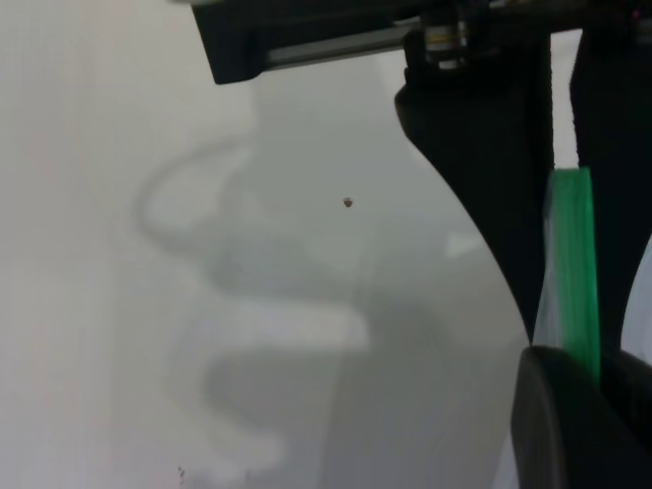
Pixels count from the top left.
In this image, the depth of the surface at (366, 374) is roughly 291 millimetres.
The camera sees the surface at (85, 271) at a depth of 294 millimetres.
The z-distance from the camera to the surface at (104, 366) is 286 millimetres.
